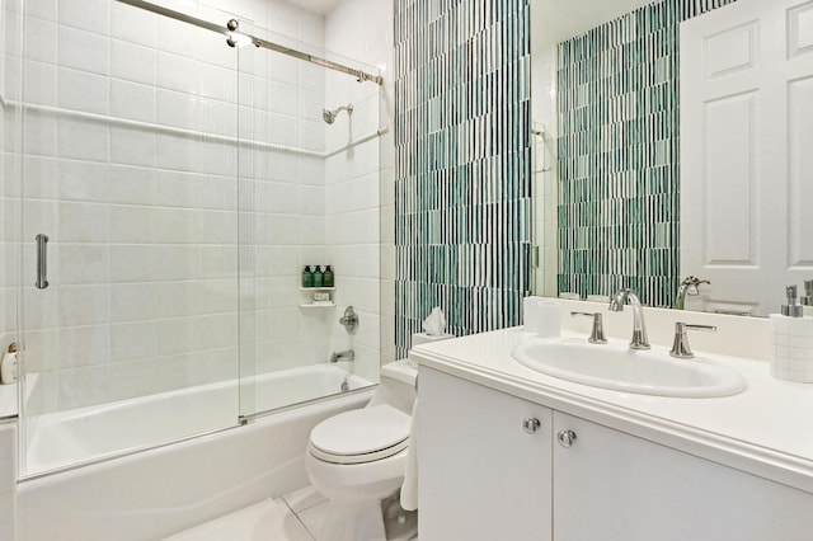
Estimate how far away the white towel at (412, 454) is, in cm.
113.1
